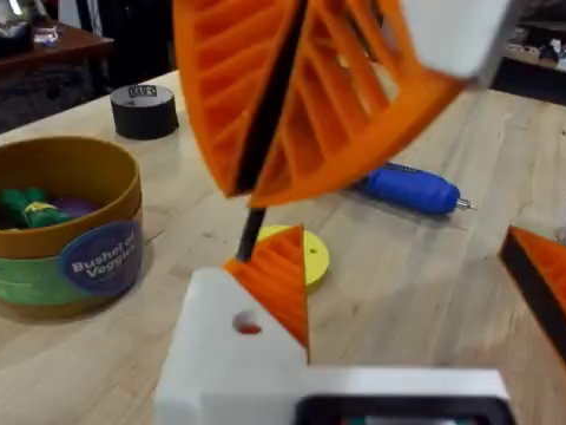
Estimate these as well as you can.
what's the gap in depth from point <160, 405> to point <315, 294>
Tell me briefly.
by 28.4 centimetres
how far is it point <125, 293> to point <47, 33>
Tell me briefly.
Approximately 124.0 centimetres.
Tell me the distance from the viewpoint to point <445, 182>. Tell me briefly.
Depth: 46.9 centimetres.
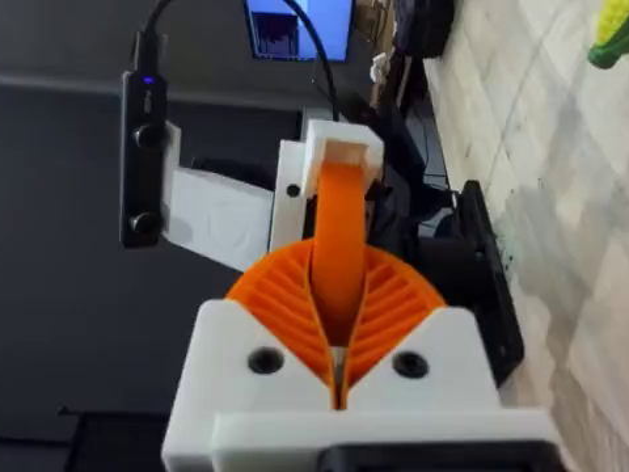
what's the gap in depth from point <357, 237> to point <29, 270>
Tell me briefly.
by 215.6 centimetres
how far is it point <146, 36> to point <29, 270>
Tell me briefly.
Approximately 236.8 centimetres.
Tell me the distance from the viewpoint to point <195, 395>. Tell me briefly.
Depth: 10.4 centimetres.
